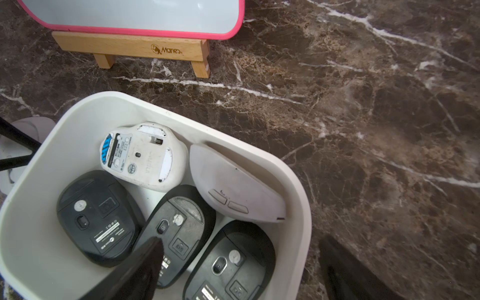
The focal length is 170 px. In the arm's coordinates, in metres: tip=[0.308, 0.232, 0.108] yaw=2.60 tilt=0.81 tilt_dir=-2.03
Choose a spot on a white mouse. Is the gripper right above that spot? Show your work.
White mouse: pixel (239, 196)
Spot straight below the gripper: (244, 235)
Offset right in the image ≈ -0.003 m
Offset up in the image ≈ 0.028 m
Image right, in the arm's axes = (cos(yaw), sin(yaw)) = (cos(2.60), sin(2.60)) = (-0.857, 0.516)
Image up, in the arm's axes = (-sin(yaw), cos(yaw)) = (-0.516, -0.857)
Move = offset right × image right + offset up × image up = -0.003 × (-0.857, 0.516) + 0.028 × (-0.516, -0.857) = (-0.012, -0.026) m
Target = tip + move = (0.308, 0.232) + (-0.012, -0.026) = (0.296, 0.206) m
Length of the move = √((-0.012)² + (-0.026)²) = 0.029 m
Lined up (within 0.02 m)? 0.029 ≥ 0.02, so no
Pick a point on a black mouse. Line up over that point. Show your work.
Black mouse: pixel (180, 221)
Spot straight below the gripper: (244, 235)
Offset right in the image ≈ -0.062 m
Offset up in the image ≈ 0.010 m
Image right, in the arm's axes = (cos(yaw), sin(yaw)) = (cos(2.60), sin(2.60)) = (-0.857, 0.516)
Image up, in the arm's axes = (-sin(yaw), cos(yaw)) = (-0.516, -0.857)
Move = offset right × image right + offset up × image up = -0.062 × (-0.857, 0.516) + 0.010 × (-0.516, -0.857) = (0.048, -0.041) m
Target = tip + move = (0.308, 0.232) + (0.048, -0.041) = (0.356, 0.191) m
Length of the move = √(0.048² + (-0.041)²) = 0.063 m
Lined up to begin with (within 0.02 m)? 0.063 ≥ 0.02, so no
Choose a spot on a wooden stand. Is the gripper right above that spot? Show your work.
Wooden stand: pixel (107, 46)
Spot straight below the gripper: (244, 235)
Offset right in the image ≈ -0.163 m
Offset up in the image ≈ 0.194 m
Image right, in the arm's axes = (cos(yaw), sin(yaw)) = (cos(2.60), sin(2.60)) = (-0.857, 0.516)
Image up, in the arm's axes = (-sin(yaw), cos(yaw)) = (-0.516, -0.857)
Move = offset right × image right + offset up × image up = -0.163 × (-0.857, 0.516) + 0.194 × (-0.516, -0.857) = (0.040, -0.250) m
Target = tip + move = (0.308, 0.232) + (0.040, -0.250) = (0.348, -0.018) m
Length of the move = √(0.040² + (-0.250)²) = 0.253 m
Lined up (within 0.02 m)? 0.253 ≥ 0.02, so no
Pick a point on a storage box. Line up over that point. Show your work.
Storage box: pixel (45, 268)
Spot straight below the gripper: (244, 235)
Offset right in the image ≈ -0.155 m
Offset up in the image ≈ -0.022 m
Image right, in the arm's axes = (cos(yaw), sin(yaw)) = (cos(2.60), sin(2.60)) = (-0.857, 0.516)
Image up, in the arm's axes = (-sin(yaw), cos(yaw)) = (-0.516, -0.857)
Move = offset right × image right + offset up × image up = -0.155 × (-0.857, 0.516) + (-0.022) × (-0.516, -0.857) = (0.144, -0.061) m
Target = tip + move = (0.308, 0.232) + (0.144, -0.061) = (0.452, 0.171) m
Length of the move = √(0.144² + (-0.061)²) = 0.156 m
Lined up to begin with (within 0.02 m)? 0.156 ≥ 0.02, so no
